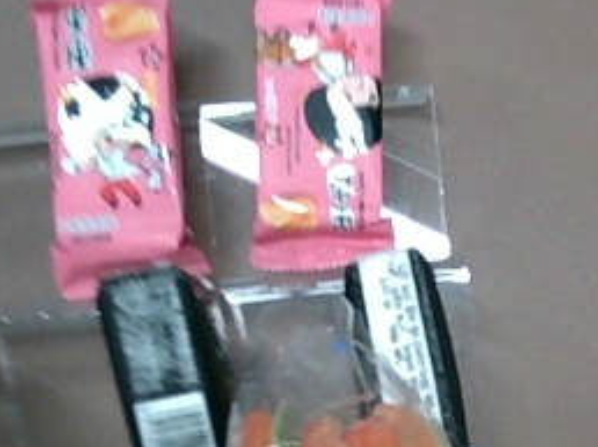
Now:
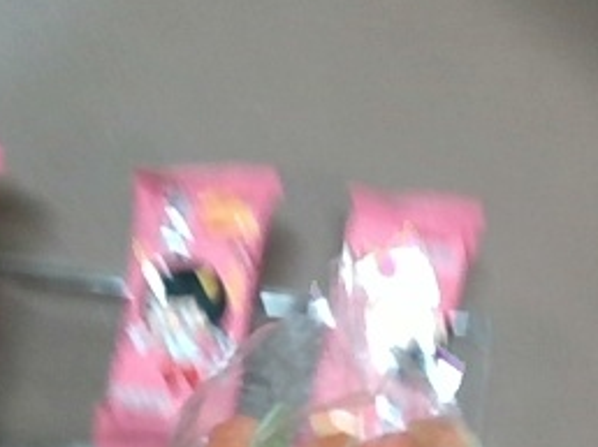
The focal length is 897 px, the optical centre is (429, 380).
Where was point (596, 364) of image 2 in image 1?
[555, 112]
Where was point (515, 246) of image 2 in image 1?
[445, 7]
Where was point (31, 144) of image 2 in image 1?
out of view
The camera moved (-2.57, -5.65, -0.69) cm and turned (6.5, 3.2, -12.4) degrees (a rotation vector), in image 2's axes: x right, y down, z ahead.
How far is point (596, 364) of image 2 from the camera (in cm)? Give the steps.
Match in image 1: (555, 112)
Lens distortion: small
Without the rotation = (555, 112) rotated by (-6.5, -3.2, 12.4) degrees = (544, 247)
Parallax in y = 247 - 364 = -117 px
Pixels from centre = 247 - 380 = -133 px
Depth = (focal length · move down - pixels from centre · move ahead) / parallax = (897 · (-5.65) - (-133) · (-0.69)) / (-117) = (-5068.05 - 91.77) / (-117) = -5159.82 / (-117) = 44.1 cm
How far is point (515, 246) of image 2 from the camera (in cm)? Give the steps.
Match in image 1: (445, 7)
Lens distortion: small
Without the rotation = (445, 7) rotated by (-6.5, -3.2, 12.4) degrees = (461, 127)
Parallax in y = 127 - 246 = -119 px
Pixels from centre = 127 - 380 = -253 px
Depth = (focal length · move down - pixels from centre · move ahead) / parallax = (897 · (-5.65) - (-253) · (-0.69)) / (-119) = (-5068.05 - 174.57) / (-119) = -5242.62 / (-119) = 44.1 cm
